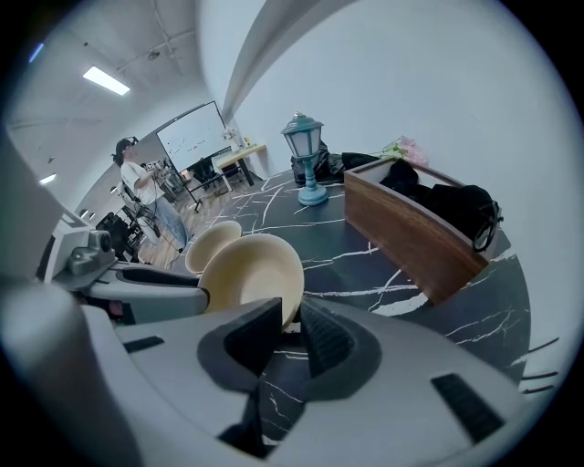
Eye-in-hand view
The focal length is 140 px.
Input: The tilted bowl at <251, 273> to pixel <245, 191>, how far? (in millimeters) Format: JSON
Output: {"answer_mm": 406}
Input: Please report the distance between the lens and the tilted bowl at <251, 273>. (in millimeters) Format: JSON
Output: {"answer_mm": 158}
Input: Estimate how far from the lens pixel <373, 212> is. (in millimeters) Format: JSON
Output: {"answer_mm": 168}
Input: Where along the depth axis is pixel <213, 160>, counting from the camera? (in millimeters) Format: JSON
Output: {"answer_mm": 2282}
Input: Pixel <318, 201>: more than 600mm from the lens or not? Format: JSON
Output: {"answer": false}
